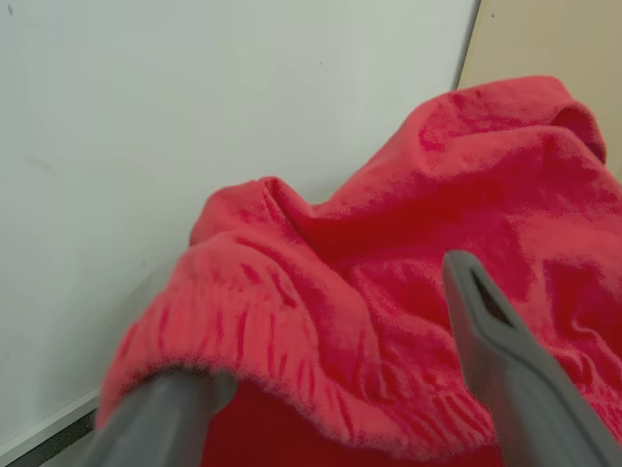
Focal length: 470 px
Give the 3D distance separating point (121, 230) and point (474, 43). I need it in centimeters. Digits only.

130.0

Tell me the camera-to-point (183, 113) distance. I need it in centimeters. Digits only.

66.8

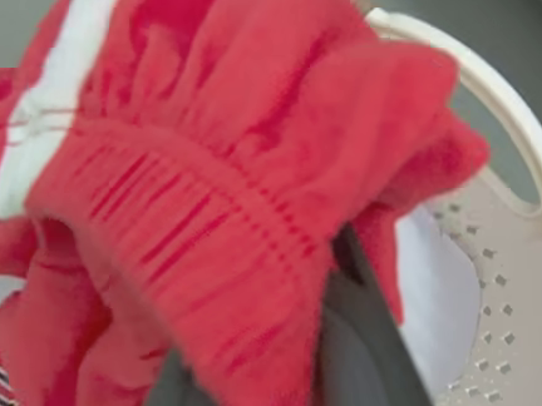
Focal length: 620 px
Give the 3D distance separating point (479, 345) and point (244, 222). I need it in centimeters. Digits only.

24.5

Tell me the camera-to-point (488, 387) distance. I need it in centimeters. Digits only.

27.3

